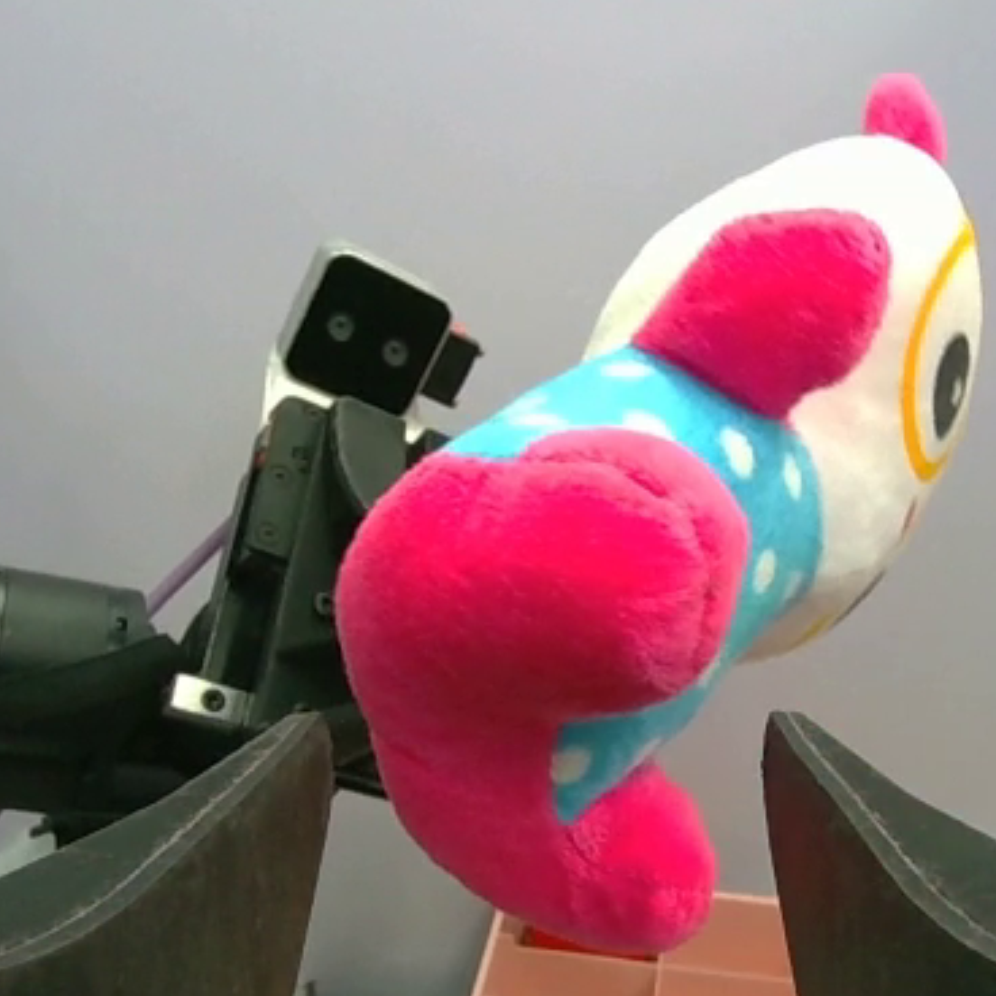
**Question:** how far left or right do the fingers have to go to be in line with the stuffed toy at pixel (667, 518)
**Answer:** Right by 1.6 cm.

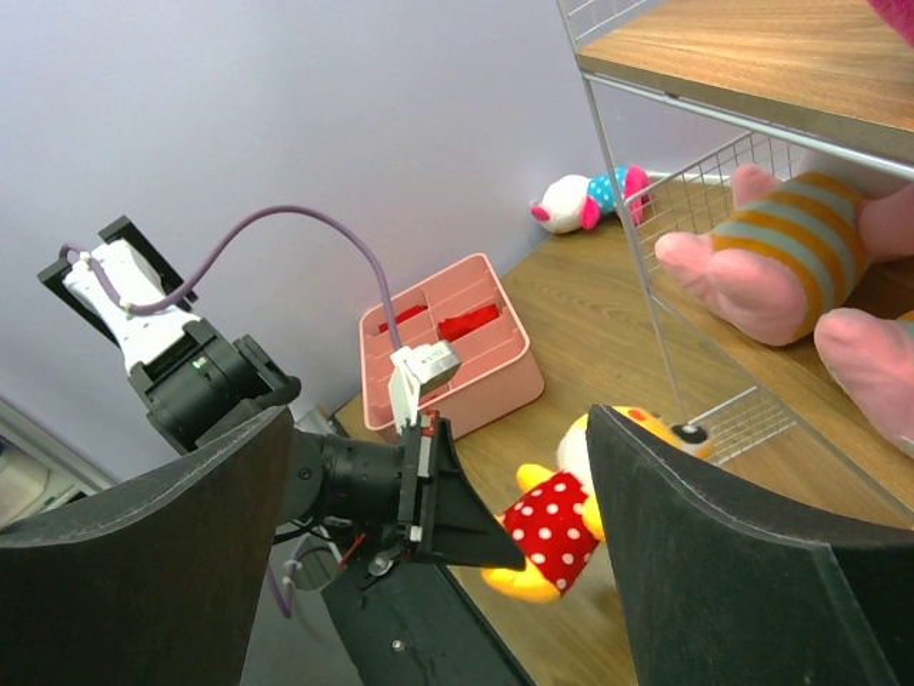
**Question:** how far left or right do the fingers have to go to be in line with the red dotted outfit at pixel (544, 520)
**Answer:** Right by 7.0 cm.

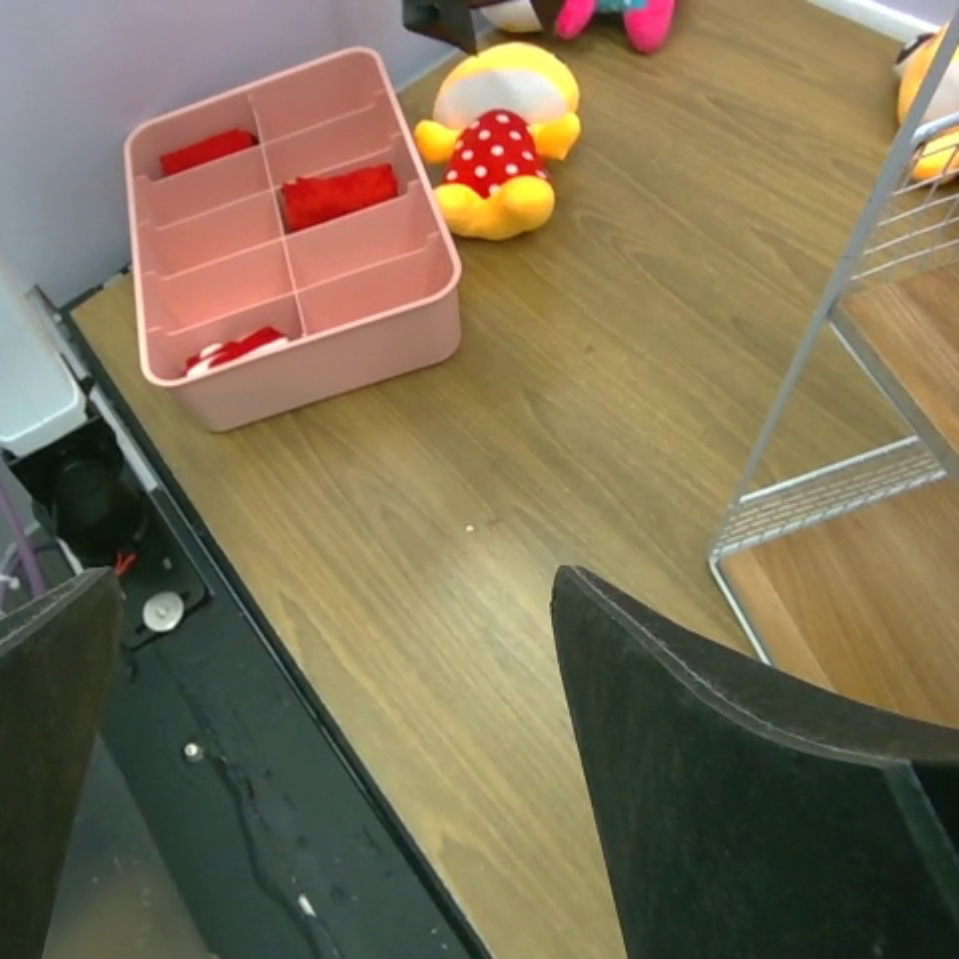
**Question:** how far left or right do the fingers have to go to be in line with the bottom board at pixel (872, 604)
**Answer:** Right by 29.8 cm.

